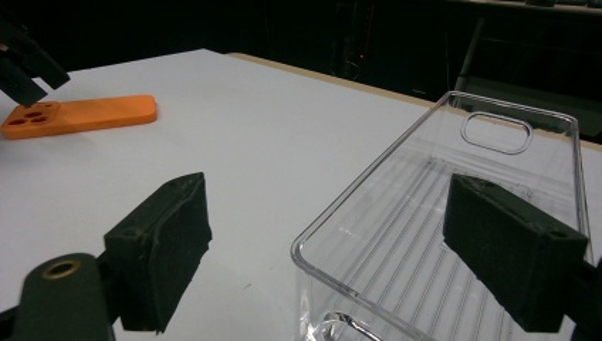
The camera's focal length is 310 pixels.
Compute the depth of pixel 277,114 in camera coordinates.
Looking through the camera, pixel 277,114 is about 0.412 m away.
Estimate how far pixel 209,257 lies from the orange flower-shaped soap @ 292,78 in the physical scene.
This image doesn't seem to have an orange flower-shaped soap in it.
Point to the tray, then give the depth in m.
396,235, 0.231 m
distance from camera to the orange case?
The orange case has a depth from the camera of 0.363 m.
